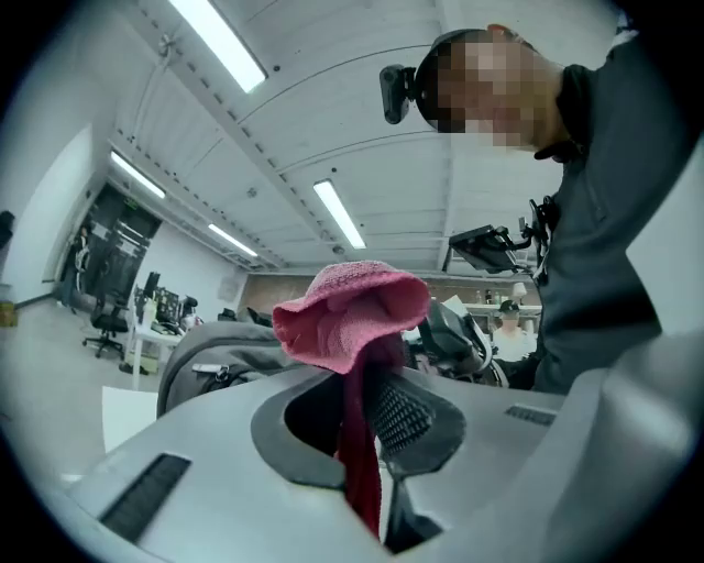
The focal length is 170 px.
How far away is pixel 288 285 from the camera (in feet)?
14.475

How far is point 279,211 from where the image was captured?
103.66 inches

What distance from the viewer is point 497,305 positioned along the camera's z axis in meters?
2.091

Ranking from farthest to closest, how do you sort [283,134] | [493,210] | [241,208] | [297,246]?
[297,246], [241,208], [493,210], [283,134]

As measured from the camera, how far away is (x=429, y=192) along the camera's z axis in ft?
5.984

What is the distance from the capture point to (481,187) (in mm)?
1526

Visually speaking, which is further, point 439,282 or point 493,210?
point 439,282

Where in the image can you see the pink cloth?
(352, 313)

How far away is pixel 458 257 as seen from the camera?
8.159 feet

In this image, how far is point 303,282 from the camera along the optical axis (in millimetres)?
4299

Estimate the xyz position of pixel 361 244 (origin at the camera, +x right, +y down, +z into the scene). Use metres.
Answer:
(0.117, -0.572, 2.495)

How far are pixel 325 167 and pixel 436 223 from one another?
1756 mm

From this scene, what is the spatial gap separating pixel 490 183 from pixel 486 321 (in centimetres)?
235.0

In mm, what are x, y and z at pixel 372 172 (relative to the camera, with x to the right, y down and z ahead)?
(216, -1279, 1720)

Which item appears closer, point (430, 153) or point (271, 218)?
point (430, 153)

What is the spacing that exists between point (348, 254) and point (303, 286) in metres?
1.498

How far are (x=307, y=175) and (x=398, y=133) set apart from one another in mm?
1197

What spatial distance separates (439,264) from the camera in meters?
3.022
